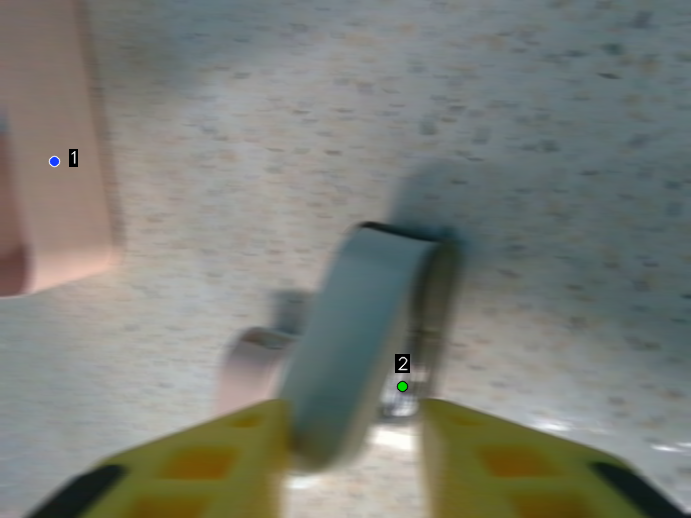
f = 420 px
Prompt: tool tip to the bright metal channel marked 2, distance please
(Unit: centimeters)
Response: Approximately 3.4 centimetres

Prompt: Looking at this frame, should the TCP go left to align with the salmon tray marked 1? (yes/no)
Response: Yes

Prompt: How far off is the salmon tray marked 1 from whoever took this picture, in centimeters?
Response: Approximately 19.3 centimetres

